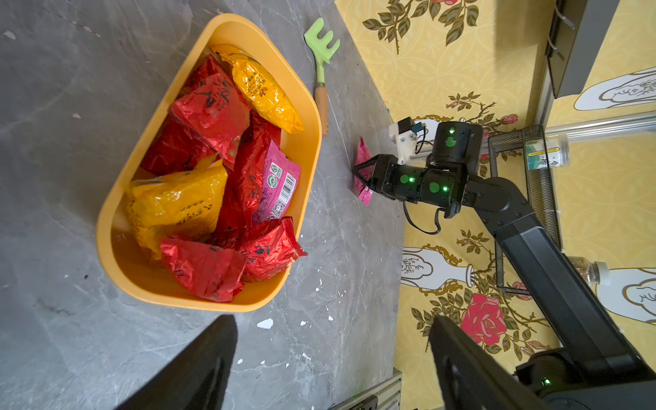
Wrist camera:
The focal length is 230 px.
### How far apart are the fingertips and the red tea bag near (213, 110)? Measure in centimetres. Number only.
15.9

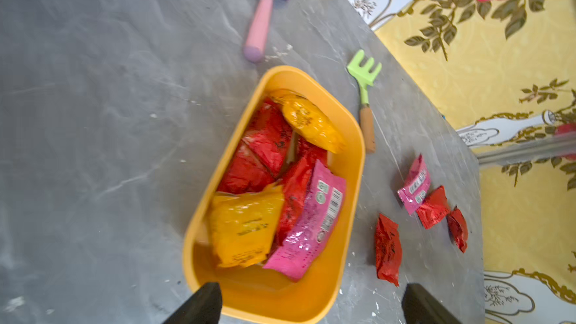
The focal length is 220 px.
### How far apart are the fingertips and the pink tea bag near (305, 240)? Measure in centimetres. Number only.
15.8

